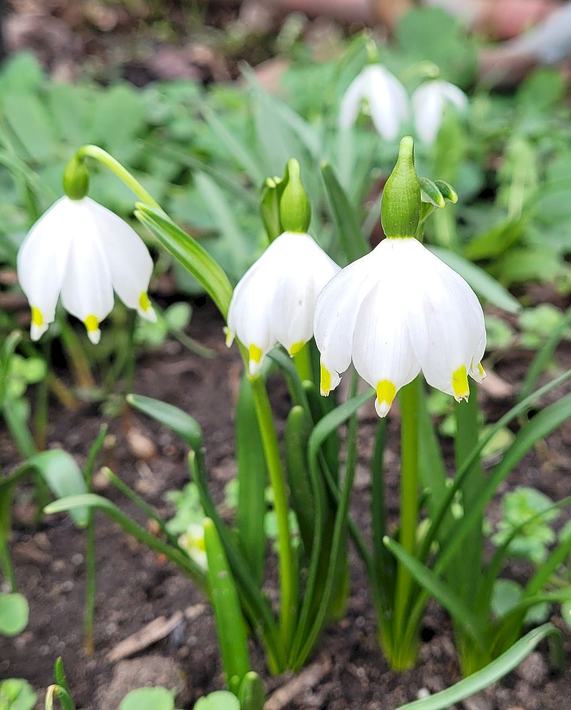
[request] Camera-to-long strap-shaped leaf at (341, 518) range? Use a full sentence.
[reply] From where the picture was taken, the long strap-shaped leaf at (341, 518) is about 0.187 metres away.
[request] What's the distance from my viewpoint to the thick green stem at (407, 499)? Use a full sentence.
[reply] The scene depth at the thick green stem at (407, 499) is 0.188 metres.
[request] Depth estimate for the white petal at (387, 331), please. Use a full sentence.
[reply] The distance from the camera to the white petal at (387, 331) is 0.146 metres.
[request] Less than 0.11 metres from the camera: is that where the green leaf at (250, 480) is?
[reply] No.
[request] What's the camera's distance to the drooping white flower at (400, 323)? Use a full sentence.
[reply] The scene depth at the drooping white flower at (400, 323) is 0.146 metres.
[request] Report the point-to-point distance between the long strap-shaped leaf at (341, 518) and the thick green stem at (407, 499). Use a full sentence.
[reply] The vector from the long strap-shaped leaf at (341, 518) to the thick green stem at (407, 499) has a length of 0.012 metres.
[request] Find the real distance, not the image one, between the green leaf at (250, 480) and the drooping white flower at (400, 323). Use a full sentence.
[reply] The green leaf at (250, 480) and the drooping white flower at (400, 323) are 0.068 metres apart.
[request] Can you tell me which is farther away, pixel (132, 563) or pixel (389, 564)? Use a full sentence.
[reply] Of the two, pixel (132, 563) and pixel (389, 564), the farther is pixel (132, 563).
